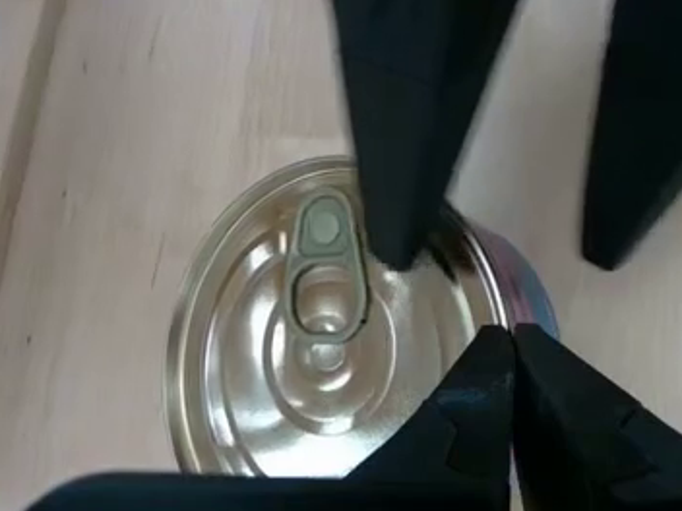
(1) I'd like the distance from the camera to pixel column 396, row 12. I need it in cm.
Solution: 9.1 cm
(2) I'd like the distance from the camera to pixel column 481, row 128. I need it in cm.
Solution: 18.9 cm
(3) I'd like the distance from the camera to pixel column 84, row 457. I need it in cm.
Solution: 19.2 cm
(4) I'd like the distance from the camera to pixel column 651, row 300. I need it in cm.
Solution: 16.4 cm
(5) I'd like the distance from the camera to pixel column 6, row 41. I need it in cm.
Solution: 23.8 cm
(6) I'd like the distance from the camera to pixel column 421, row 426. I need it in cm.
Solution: 6.7 cm
